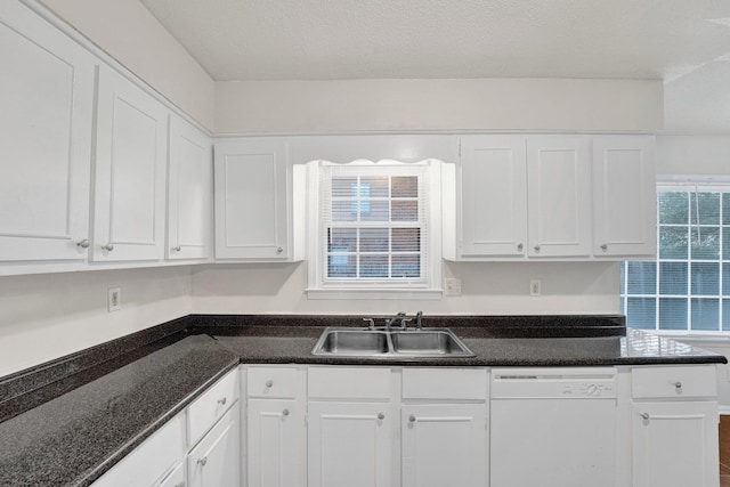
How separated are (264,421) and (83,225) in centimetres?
121

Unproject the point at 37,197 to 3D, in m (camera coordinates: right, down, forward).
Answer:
(-0.96, -0.13, 0.98)

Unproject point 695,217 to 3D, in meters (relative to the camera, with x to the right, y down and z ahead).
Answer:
(3.03, -0.24, 3.09)

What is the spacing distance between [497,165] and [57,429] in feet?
7.36

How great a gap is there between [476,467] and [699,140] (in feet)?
11.4

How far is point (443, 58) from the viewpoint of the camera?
190 centimetres

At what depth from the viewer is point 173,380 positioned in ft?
4.53

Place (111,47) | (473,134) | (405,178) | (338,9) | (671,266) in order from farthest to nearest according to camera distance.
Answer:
1. (671,266)
2. (405,178)
3. (473,134)
4. (338,9)
5. (111,47)

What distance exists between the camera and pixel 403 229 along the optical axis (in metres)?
2.44

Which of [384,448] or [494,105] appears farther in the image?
[494,105]

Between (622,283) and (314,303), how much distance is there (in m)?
2.84

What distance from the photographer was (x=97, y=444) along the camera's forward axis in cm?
93

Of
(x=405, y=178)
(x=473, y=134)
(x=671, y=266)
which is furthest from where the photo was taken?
(x=671, y=266)

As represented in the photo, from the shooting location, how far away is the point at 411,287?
2.34 metres

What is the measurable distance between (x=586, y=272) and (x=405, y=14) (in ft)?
6.40

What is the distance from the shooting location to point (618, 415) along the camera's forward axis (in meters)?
1.70

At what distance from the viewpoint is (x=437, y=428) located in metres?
1.67

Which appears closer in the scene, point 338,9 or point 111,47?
point 111,47

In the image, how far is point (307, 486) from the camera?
5.51 ft

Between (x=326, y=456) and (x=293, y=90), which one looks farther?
(x=293, y=90)

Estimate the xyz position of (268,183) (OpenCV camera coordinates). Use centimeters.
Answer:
(-59, -37, 205)

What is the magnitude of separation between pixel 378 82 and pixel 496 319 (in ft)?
5.64

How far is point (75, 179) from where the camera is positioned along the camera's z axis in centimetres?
111
